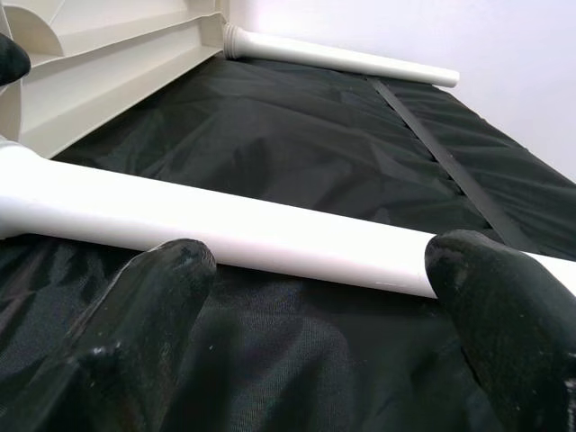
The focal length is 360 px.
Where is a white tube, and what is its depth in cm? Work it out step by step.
Position in the image: (240, 42)
Edges: (224, 40), (451, 87)
Size in pixels = sqrt((451 - 224)^2 + (87 - 40)^2) = 232 px
Real size: about 37.1 cm
Depth = focal length * real size / size in pixels = 360 * 37.1 / 232 = 57.6 cm
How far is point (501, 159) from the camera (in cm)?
31.3
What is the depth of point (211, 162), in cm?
23.5
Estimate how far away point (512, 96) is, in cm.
64.3
